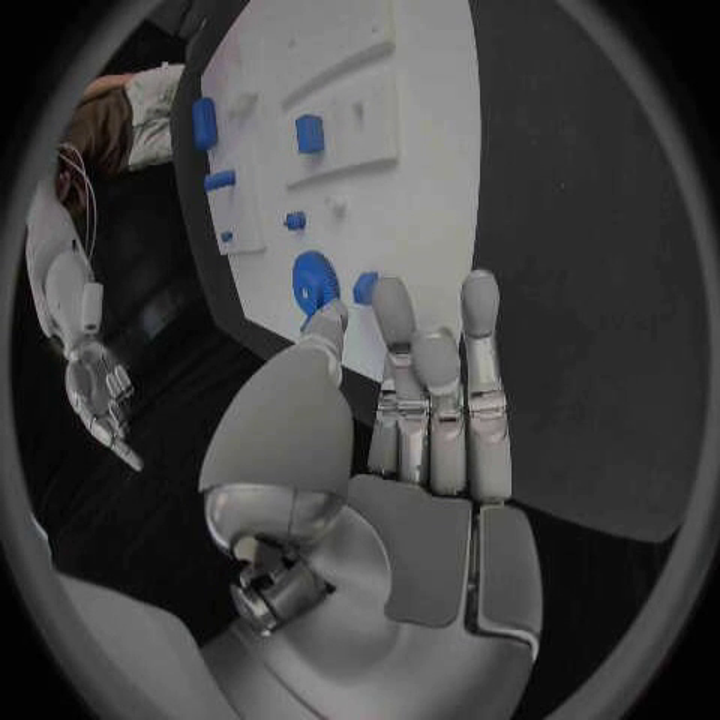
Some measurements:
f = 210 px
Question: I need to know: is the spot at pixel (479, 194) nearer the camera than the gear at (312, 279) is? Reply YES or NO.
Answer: YES

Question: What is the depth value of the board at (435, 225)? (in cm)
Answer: 12.3

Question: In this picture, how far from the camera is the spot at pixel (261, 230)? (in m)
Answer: 0.213

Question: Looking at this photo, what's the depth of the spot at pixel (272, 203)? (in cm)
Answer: 18.7

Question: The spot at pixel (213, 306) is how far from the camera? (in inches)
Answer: 20.0

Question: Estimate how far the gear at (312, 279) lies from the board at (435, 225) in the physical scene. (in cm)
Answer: 11.3

